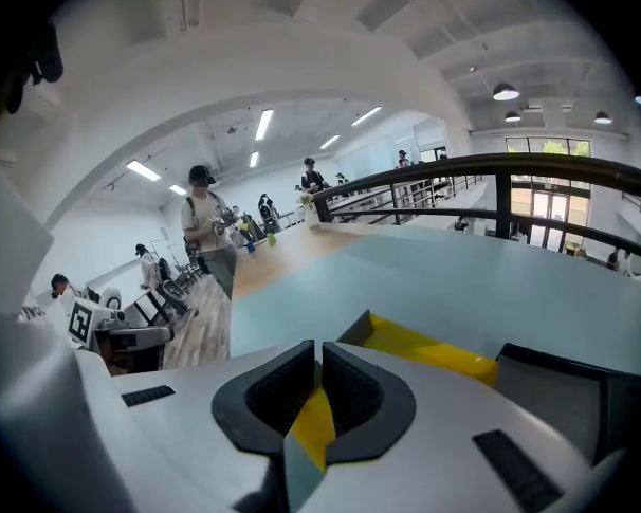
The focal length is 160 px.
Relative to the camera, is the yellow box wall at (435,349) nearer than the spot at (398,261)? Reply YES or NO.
YES
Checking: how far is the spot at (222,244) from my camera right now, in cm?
138.7 centimetres
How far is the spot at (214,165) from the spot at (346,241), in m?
5.214 metres
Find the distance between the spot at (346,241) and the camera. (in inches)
29.2 inches
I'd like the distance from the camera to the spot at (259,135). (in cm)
297.8 centimetres
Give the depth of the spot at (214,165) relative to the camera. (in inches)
151.7 inches
